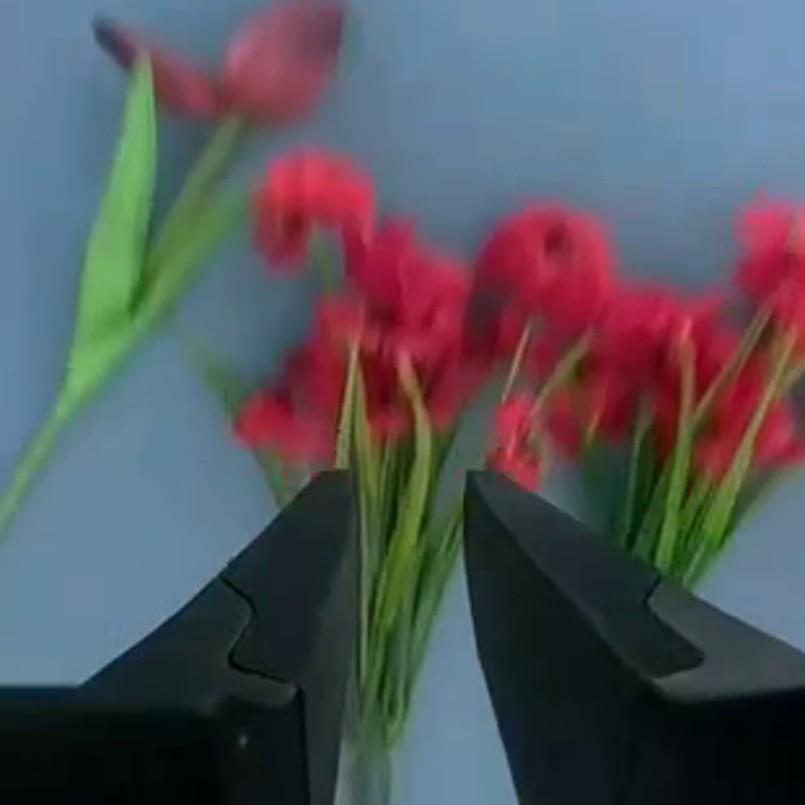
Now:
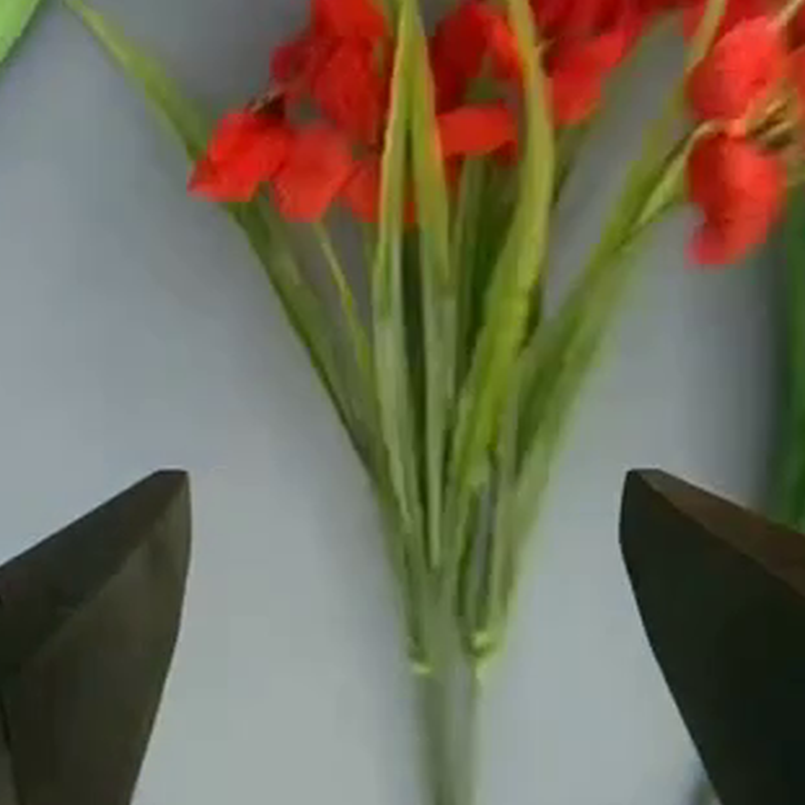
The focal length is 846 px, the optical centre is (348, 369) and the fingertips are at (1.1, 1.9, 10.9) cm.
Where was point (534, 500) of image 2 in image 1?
[425, 637]
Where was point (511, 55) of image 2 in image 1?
[413, 387]
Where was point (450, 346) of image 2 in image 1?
[376, 539]
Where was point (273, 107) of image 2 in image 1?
[281, 394]
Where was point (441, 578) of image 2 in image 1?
[366, 692]
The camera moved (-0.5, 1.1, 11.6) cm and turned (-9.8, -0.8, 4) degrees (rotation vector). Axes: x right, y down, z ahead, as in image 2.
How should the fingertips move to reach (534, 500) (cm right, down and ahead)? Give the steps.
Match in image 1: (425, 637)
Lens distortion: small
Without the rotation = (425, 637) rotated by (9.8, 0.8, -4) degrees = (447, 479)
Disparity in x = 447 - 534 = -87 px
Pixels from centre = 447 - 348 = 99 px
Depth = (focal length * move right - pixels from centre * move ahead) / disparity = (846 * (-0.5) - 99 * 11.6) / (-87) = (-423 - 1148.4) / (-87) = -1571.4 / (-87) = 18.1 cm
Right of the camera = (x - centre x) * depth / focal length = (534 - 348) * 18.1 / 846 = 4.0 cm
Down from the camera = (y - centre y) * depth / focal length = (500 - 369) * 18.1 / 846 = 2.8 cm
From the fingertips = (right, down, depth) - fingertips = (4.0, 2.8, 18.1) - (1.1, 1.9, 10.9) = (2.9, 0.9, 7.2) cm
Between the fingers? no
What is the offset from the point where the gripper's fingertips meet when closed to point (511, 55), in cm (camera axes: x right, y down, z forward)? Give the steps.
Match in image 1: (413, 387)
Lens distortion: small
Without the rotation = (413, 387) rotated by (9.8, 0.8, -4) degrees = (422, 236)
Disparity in y = 236 - 55 = 181 px
Pixels from centre = 236 - 369 = -133 px
Depth = (focal length * move down - pixels from centre * move ahead) / disparity = (846 * 1.1 - (-133) * 11.6) / 181 = (930.6 - (-1542.8)) / 181 = 2473.4 / 181 = 13.7 cm
Right of the camera = (x - centre x) * depth / focal length = (511 - 348) * 13.7 / 846 = 2.6 cm
Down from the camera = (y - centre y) * depth / focal length = (55 - 369) * 13.7 / 846 = -5.1 cm
From the fingertips = (right, down, depth) - fingertips = (2.6, -5.1, 13.7) - (1.1, 1.9, 10.9) = (1.5, -7.0, 2.8) cm
Between the fingers? no
